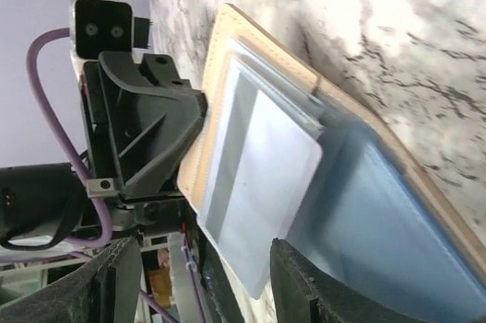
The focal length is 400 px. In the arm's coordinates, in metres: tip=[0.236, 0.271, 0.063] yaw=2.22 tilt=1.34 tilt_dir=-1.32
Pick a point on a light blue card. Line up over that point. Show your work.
Light blue card: pixel (387, 229)
Where the gripper would land: (300, 230)
Offset right in the image: about 0.038 m
Offset up in the image: about 0.022 m
Image right, in the arm's axes = (cos(yaw), sin(yaw)) = (cos(2.22), sin(2.22)) = (-0.605, 0.797)
Image up, in the arm's axes = (-sin(yaw), cos(yaw)) = (-0.797, -0.605)
Move = offset right * image right + offset up * image up = 0.038 * (-0.605, 0.797) + 0.022 * (-0.797, -0.605) = (-0.041, 0.017) m
New position = tip + move = (0.236, 0.271) + (-0.041, 0.017) = (0.195, 0.288) m
Distance to move = sqrt((-0.041)^2 + 0.017^2) = 0.044 m
Already lined up (within 0.02 m)? 0.044 >= 0.02, so no
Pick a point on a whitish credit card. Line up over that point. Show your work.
Whitish credit card: pixel (258, 178)
Where the gripper would land: (300, 230)
Offset right in the image: about -0.010 m
Offset up in the image: about 0.019 m
Image right, in the arm's axes = (cos(yaw), sin(yaw)) = (cos(2.22), sin(2.22)) = (-0.605, 0.797)
Image up, in the arm's axes = (-sin(yaw), cos(yaw)) = (-0.797, -0.605)
Move = offset right * image right + offset up * image up = -0.010 * (-0.605, 0.797) + 0.019 * (-0.797, -0.605) = (-0.009, -0.019) m
New position = tip + move = (0.236, 0.271) + (-0.009, -0.019) = (0.227, 0.252) m
Distance to move = sqrt((-0.009)^2 + (-0.019)^2) = 0.021 m
Already lined up (within 0.02 m)? 0.021 >= 0.02, so no
